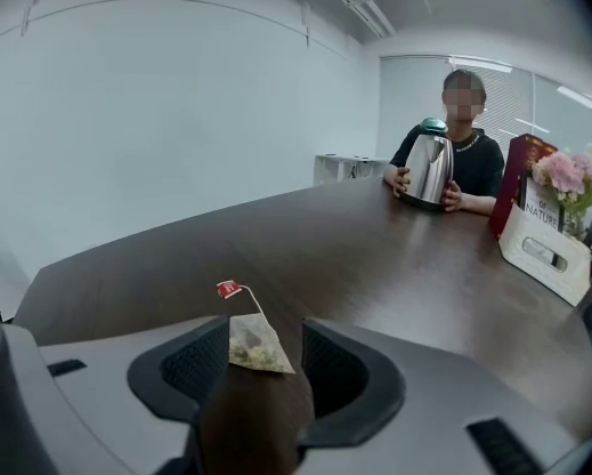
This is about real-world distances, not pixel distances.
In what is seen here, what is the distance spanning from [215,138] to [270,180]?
2.351ft

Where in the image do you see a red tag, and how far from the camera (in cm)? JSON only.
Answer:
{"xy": [227, 289], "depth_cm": 18.3}

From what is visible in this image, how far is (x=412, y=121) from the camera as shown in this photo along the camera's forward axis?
79.83 inches

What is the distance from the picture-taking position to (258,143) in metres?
1.476

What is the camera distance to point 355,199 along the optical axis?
48.4 cm

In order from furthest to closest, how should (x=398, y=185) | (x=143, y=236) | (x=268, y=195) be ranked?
1. (x=268, y=195)
2. (x=398, y=185)
3. (x=143, y=236)

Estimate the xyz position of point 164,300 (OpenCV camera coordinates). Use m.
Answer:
(-0.147, 0.075, 0.156)

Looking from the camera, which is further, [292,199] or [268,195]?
[268,195]

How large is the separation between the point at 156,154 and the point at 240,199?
0.840 meters

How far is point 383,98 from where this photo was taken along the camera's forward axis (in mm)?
2136

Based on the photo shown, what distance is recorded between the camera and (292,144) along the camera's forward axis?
5.726 ft

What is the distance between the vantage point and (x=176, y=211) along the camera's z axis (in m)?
1.234

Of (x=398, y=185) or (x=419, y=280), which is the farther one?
(x=398, y=185)

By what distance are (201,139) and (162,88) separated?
495 millimetres

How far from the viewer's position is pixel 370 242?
28.6 cm

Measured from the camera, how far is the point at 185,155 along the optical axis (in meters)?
1.097

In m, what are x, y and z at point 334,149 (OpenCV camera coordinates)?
(0.550, -1.188, 2.200)

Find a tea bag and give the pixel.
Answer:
[257,346]

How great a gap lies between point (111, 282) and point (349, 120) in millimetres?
2828
